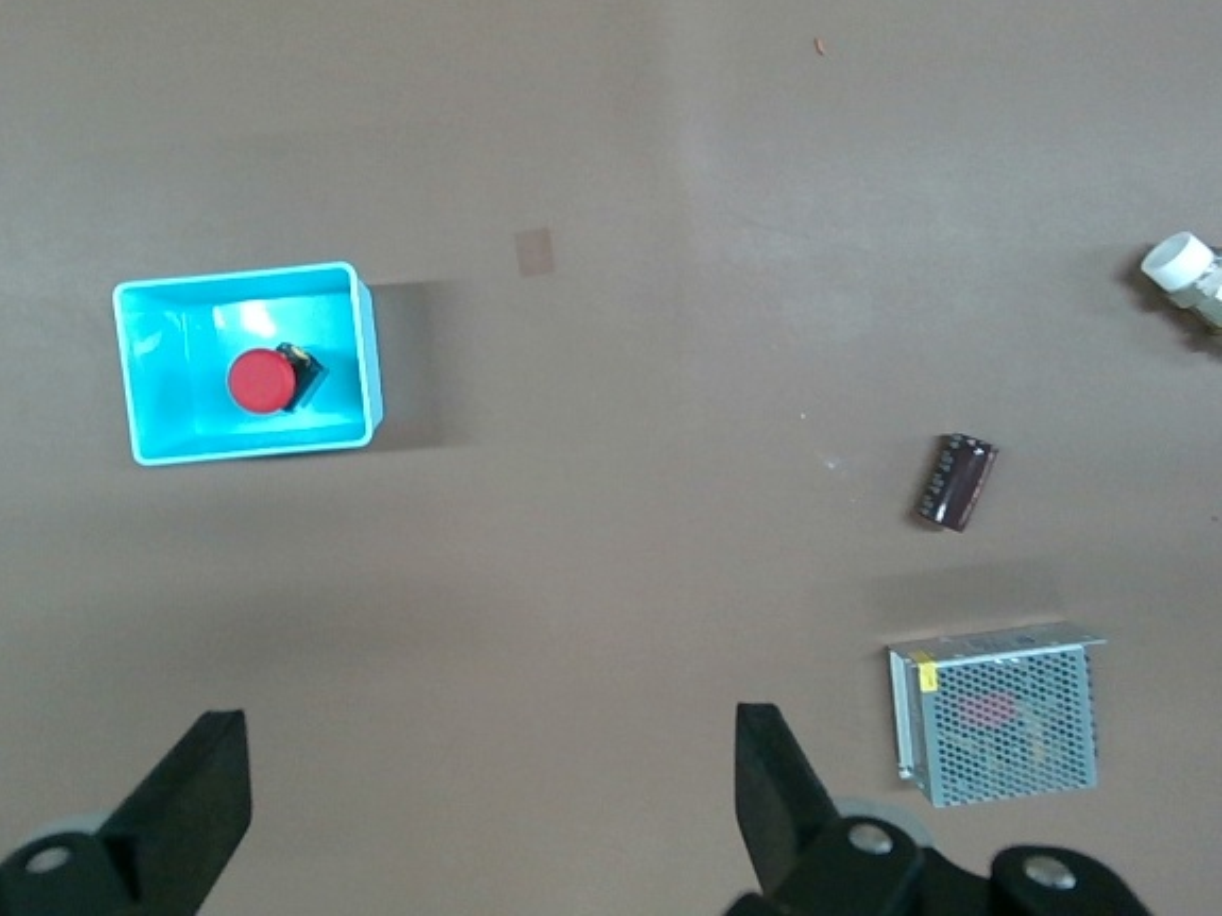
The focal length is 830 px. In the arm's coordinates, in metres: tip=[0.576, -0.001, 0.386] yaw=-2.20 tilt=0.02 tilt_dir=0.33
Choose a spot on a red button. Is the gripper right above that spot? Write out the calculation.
Red button: at (260, 372)
Going straight down, the gripper lands at: (541, 461)
Error right in the picture ≈ -0.158 m
Error up in the picture ≈ 0.066 m
Picture right, in the arm's axes = (cos(yaw), sin(yaw)) = (cos(-2.20), sin(-2.20)) = (-0.589, -0.808)
Picture up, in the arm's axes = (-sin(yaw), cos(yaw)) = (0.808, -0.589)
Move = error right * picture right + error up * picture up = -0.158 * (-0.589, -0.808) + 0.066 * (0.808, -0.589) = (0.146, 0.089) m
Goal = tip + move = (0.576, -0.001) + (0.146, 0.089) = (0.722, 0.088) m
Distance to move = sqrt(0.146^2 + 0.089^2) = 0.171 m
Lined up (within 0.02 m)? 0.171 >= 0.02, so no
